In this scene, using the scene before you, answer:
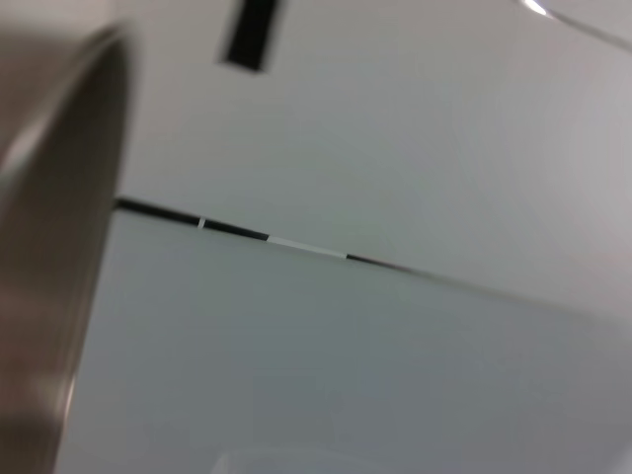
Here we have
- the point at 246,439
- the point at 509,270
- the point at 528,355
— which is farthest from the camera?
the point at 509,270

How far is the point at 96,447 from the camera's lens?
0.528 meters

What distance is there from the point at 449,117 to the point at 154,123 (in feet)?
1.257

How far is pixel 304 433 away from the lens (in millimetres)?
595

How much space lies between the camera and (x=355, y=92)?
76.3 cm

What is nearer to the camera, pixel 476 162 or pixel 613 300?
pixel 476 162

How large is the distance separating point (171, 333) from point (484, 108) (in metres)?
0.482

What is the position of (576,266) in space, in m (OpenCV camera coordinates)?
(0.383, 0.042, 0.912)

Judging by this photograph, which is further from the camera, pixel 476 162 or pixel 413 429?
pixel 476 162

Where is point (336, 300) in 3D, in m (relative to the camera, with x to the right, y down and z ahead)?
(0.018, 0.083, 0.793)

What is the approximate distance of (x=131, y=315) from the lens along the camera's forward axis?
0.670 m

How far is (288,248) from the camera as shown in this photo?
87.3 centimetres

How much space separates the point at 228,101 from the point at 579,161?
479mm

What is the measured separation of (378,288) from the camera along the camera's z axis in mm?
843

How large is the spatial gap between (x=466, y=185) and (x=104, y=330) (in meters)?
0.506

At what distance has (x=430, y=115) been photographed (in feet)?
2.576

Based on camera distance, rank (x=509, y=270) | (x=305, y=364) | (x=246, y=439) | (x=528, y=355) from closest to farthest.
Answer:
(x=246, y=439) → (x=305, y=364) → (x=528, y=355) → (x=509, y=270)

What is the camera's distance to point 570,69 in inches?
29.84

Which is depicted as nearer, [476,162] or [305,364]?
[305,364]

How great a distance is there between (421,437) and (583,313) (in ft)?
1.102

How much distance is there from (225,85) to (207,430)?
41.5 centimetres

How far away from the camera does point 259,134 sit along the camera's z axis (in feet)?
2.586

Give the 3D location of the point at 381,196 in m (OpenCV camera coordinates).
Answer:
(0.084, -0.060, 0.849)
